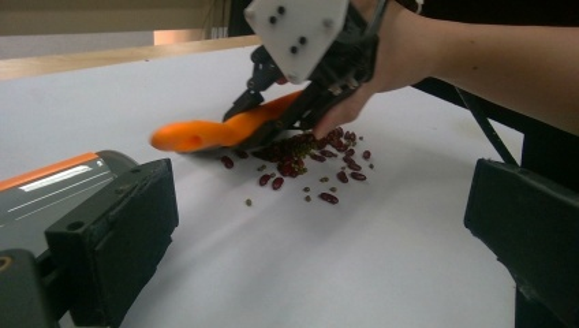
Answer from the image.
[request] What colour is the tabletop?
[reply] White or pale grey
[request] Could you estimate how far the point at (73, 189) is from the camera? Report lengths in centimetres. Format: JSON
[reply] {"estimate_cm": 21.4}
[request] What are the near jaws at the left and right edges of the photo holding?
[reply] Nothing
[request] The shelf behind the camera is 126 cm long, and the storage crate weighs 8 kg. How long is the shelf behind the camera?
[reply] The shelf behind the camera is 126 cm long.
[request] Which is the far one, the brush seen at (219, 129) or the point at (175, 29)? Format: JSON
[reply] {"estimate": "point at (175, 29)"}
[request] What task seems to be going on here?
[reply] Someone seems to be sweeping up a pile of spilled beans.
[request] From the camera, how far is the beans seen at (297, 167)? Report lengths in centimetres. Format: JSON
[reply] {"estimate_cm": 29.6}
